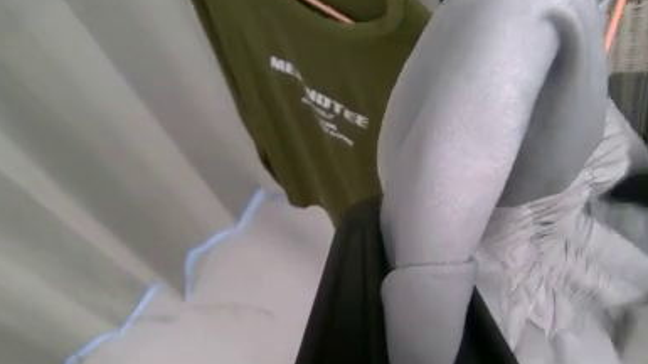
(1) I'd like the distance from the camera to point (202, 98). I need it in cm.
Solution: Estimated at 129 cm.
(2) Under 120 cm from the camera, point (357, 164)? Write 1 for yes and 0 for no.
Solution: 1
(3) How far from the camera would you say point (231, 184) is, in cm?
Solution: Somewhere near 150 cm.
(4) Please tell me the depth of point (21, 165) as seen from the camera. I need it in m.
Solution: Somewhere near 1.07 m.
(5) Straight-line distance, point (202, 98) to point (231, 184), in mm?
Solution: About 287 mm apart.
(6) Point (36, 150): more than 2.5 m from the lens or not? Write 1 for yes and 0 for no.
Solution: 0
